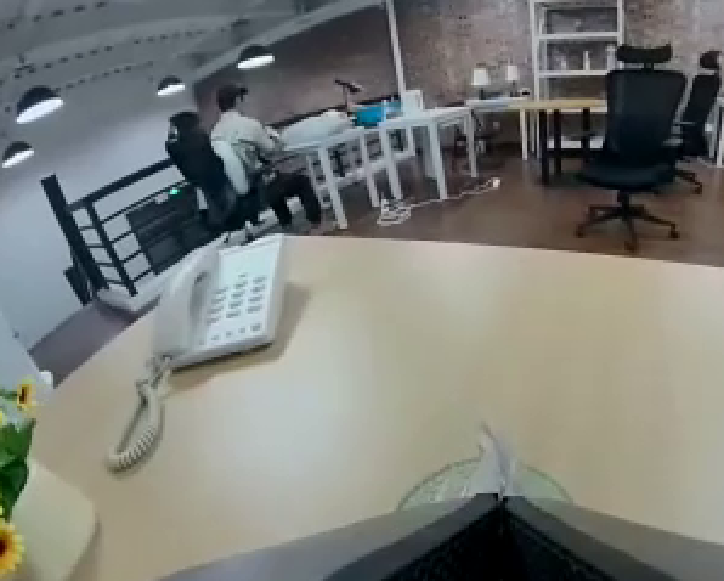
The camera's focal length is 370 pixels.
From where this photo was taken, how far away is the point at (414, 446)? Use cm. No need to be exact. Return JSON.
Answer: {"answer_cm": 27}
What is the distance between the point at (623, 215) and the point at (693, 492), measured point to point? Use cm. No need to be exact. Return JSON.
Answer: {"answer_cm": 228}
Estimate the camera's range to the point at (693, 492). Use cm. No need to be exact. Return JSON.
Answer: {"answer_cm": 15}
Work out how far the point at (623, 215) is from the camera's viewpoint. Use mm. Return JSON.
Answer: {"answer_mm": 1862}
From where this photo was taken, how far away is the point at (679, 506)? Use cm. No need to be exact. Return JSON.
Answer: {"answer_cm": 15}
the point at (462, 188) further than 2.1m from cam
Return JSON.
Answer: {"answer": true}
